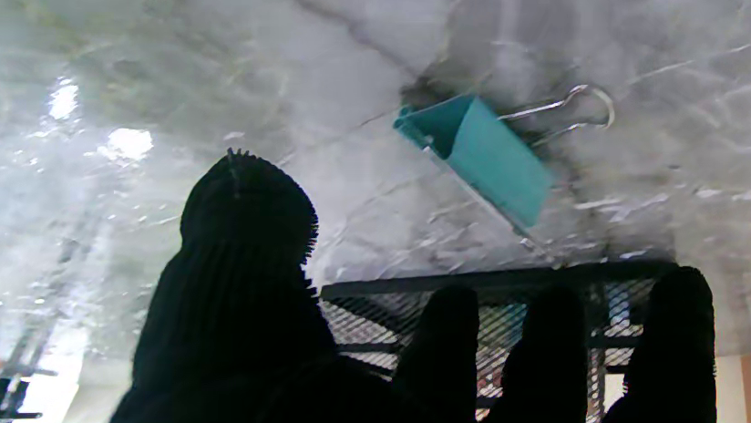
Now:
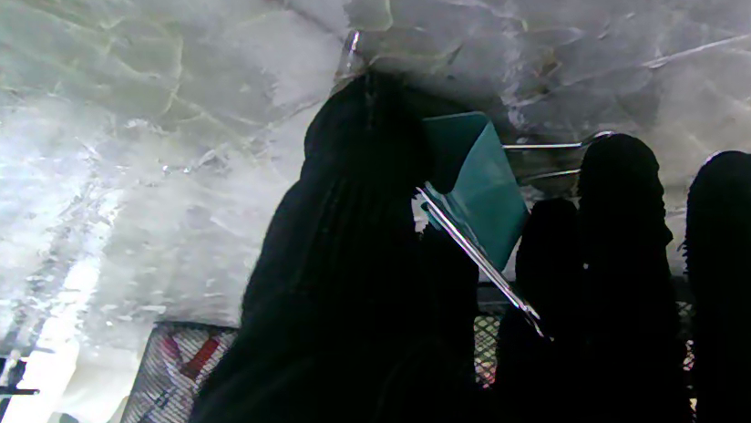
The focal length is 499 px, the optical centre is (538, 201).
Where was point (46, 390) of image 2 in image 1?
[48, 413]
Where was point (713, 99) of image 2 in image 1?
[675, 105]
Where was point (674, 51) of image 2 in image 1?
[645, 72]
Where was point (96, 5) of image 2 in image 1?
[234, 48]
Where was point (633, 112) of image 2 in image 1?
[619, 115]
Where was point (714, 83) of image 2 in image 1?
[675, 93]
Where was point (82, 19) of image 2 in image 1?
[220, 58]
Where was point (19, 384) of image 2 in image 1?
[20, 408]
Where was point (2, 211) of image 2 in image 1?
[87, 215]
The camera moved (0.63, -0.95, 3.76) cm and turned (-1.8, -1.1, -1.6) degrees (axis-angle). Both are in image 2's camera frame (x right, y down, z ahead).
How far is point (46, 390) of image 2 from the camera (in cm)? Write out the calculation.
Same point in image 1: (48, 413)
Lens distortion: too large to triangulate
Estimated depth ~ 102.4 cm
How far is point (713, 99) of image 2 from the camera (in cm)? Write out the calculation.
Same point in image 1: (675, 105)
Lens distortion: small
With the camera's turn undone = (675, 105) rotated by (1.8, 1.1, 1.6) degrees = (689, 92)
Parallax in x = 689 - 713 = -24 px
Pixels from centre = 689 - 538 = 151 px
Depth = (focal length * move right - pixels from centre * move ahead) / parallax = (499 * 0.63 - 151 * 3.76) / (-24) = (314.37 - 567.76) / (-24) = -253.39 / (-24) = 10.6 cm
